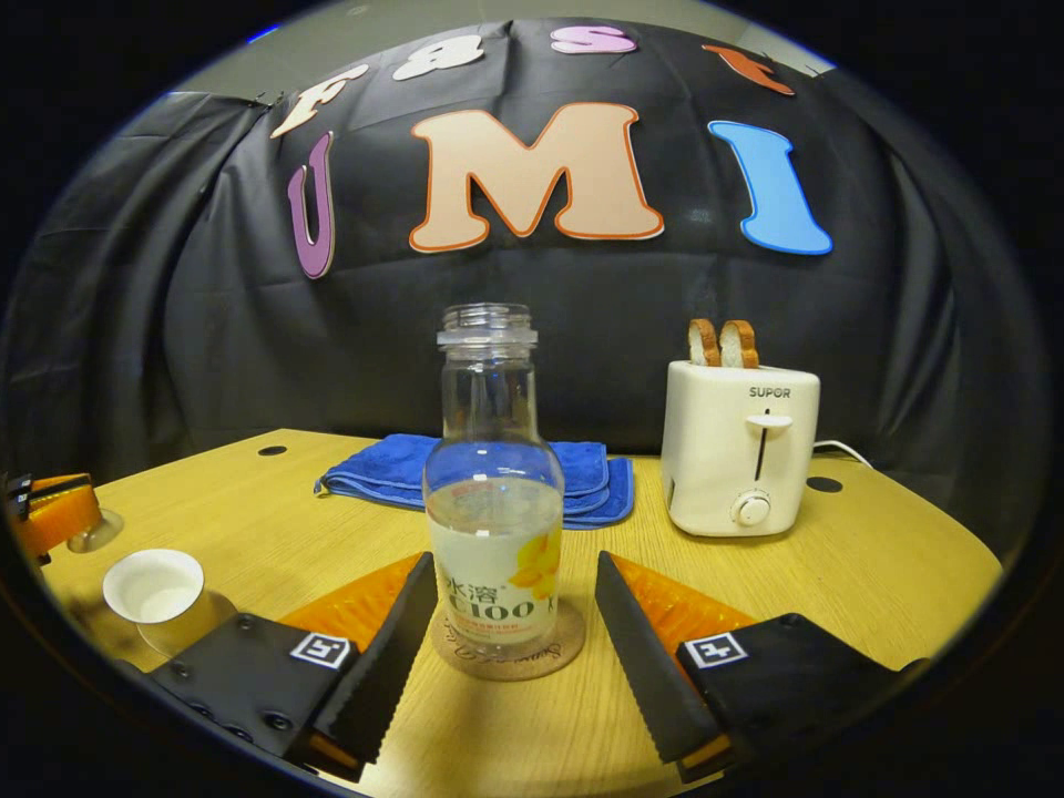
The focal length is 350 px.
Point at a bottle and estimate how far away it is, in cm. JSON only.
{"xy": [494, 486], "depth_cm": 12.1}
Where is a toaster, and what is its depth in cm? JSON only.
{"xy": [740, 411], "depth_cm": 23.5}
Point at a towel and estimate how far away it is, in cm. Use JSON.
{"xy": [381, 472], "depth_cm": 39.4}
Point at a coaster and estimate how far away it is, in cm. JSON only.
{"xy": [549, 661], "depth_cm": 14.3}
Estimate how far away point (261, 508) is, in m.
0.313
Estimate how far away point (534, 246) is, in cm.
44.6
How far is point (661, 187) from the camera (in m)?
0.381
